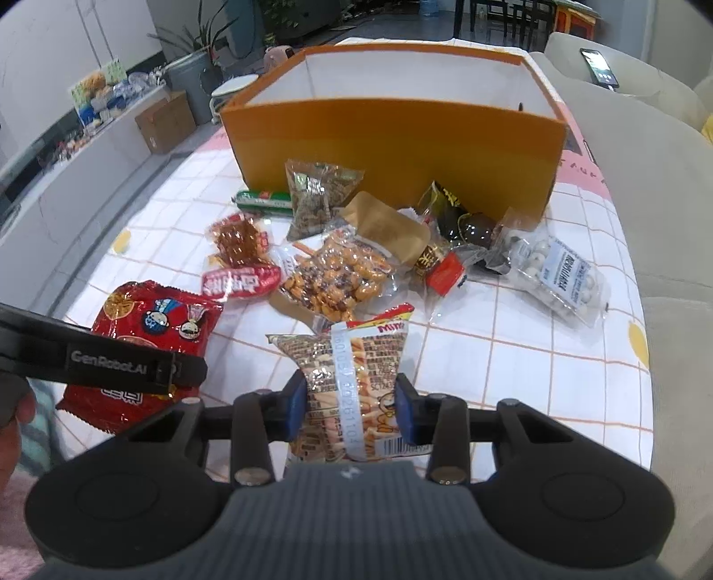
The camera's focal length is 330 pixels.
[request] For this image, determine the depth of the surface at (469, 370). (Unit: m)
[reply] about 0.215m
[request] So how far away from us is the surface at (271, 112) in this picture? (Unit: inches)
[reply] about 9.7in
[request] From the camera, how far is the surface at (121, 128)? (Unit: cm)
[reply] about 120.6cm
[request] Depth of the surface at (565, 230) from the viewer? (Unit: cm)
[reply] about 27.3cm
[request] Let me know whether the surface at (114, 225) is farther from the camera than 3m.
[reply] no
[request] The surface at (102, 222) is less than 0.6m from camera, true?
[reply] no
